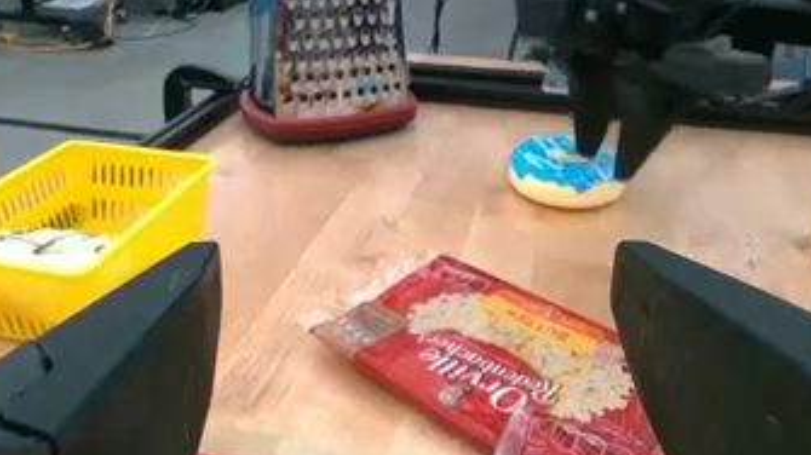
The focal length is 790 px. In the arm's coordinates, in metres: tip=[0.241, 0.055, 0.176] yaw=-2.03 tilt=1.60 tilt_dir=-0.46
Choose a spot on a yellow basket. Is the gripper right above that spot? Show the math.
Yellow basket: at (124, 192)
Where the gripper would land: below the picture
Gap right in the picture ≈ -0.157 m
Gap up in the picture ≈ 0.378 m
Picture right, in the arm's axes = (cos(yaw), sin(yaw)) = (cos(-2.03), sin(-2.03)) = (-0.443, -0.896)
Picture up, in the arm's axes = (-sin(yaw), cos(yaw)) = (0.896, -0.443)
Move = gap right × picture right + gap up × picture up = -0.157 × (-0.443, -0.896) + 0.378 × (0.896, -0.443) = (0.408, -0.027) m
Goal = tip + move = (0.241, 0.055) + (0.408, -0.027) = (0.649, 0.028) m
Length of the move = √(0.408² + (-0.027)²) = 0.409 m
Lined up (within 0.02 m)? 0.409 ≥ 0.02, so no
